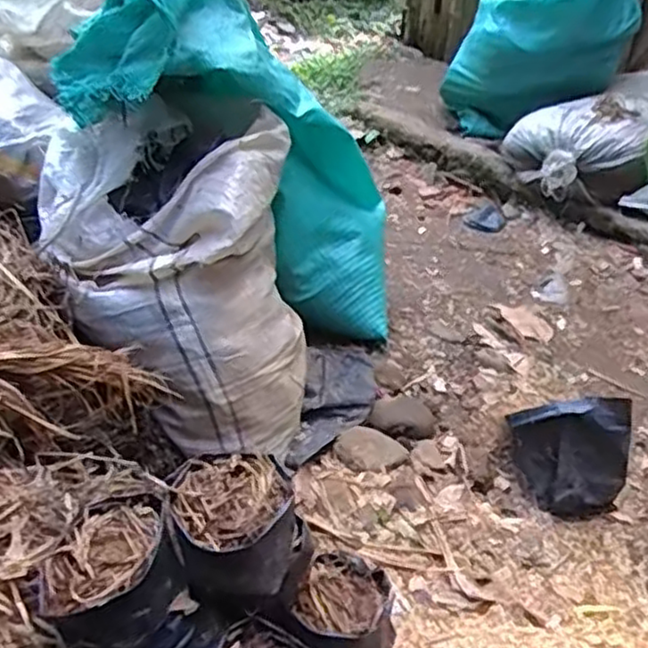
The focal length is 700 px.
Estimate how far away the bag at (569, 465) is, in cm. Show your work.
Edges: (511, 457), (628, 457)
True size ~ 15.7 cm
Apparent size = 628 - 511 = 117 px
Distance = focal length * true size / apparent size = 700 * 15.7 / 117 = 93.9 cm
